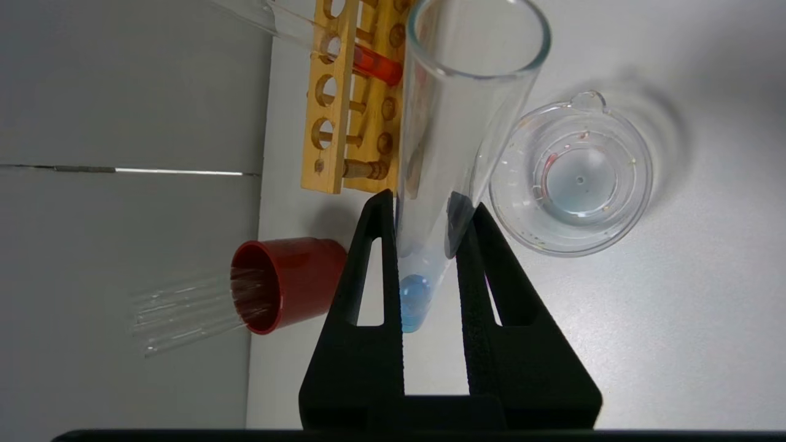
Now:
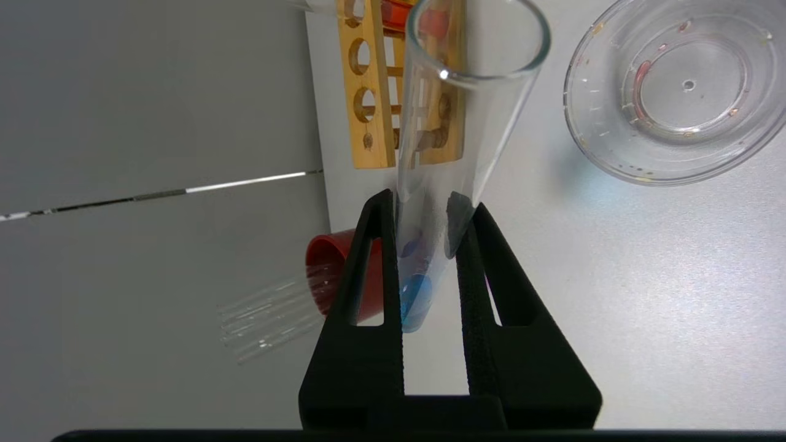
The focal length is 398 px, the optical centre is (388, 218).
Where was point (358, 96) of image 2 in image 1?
[317, 124]
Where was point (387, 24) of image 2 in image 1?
[356, 67]
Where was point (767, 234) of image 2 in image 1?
[613, 304]
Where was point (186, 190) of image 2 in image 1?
[116, 169]
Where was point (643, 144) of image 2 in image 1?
[542, 217]
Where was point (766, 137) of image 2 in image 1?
[622, 232]
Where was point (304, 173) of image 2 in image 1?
[241, 174]
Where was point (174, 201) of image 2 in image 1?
[99, 178]
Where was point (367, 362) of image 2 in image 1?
on the gripper
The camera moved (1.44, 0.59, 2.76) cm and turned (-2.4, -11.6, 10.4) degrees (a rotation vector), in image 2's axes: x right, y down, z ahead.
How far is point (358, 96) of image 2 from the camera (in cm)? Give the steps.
Same point in image 1: (317, 124)
Lens distortion: small
Without the rotation = (317, 124) rotated by (2.4, 11.6, -10.4) degrees = (380, 115)
Disparity in x = 380 - 358 = 22 px
Pixels from centre = 380 - 388 = -8 px
Depth = (focal length · move right - pixels from centre · move ahead) / disparity = (398 · 1.44 - (-8) · 2.76) / 22 = (573.12 - (-22.08)) / 22 = 595.2 / 22 = 27.1 cm
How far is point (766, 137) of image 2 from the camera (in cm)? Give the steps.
Same point in image 1: (622, 232)
Lens distortion: small
Without the rotation = (622, 232) rotated by (2.4, 11.6, -10.4) degrees = (744, 159)
Disparity in x = 744 - 766 = -22 px
Pixels from centre = 744 - 388 = 356 px
Depth = (focal length · move right - pixels from centre · move ahead) / disparity = (398 · 1.44 - 356 · 2.76) / (-22) = (573.12 - 982.56) / (-22) = -409.44 / (-22) = 18.6 cm
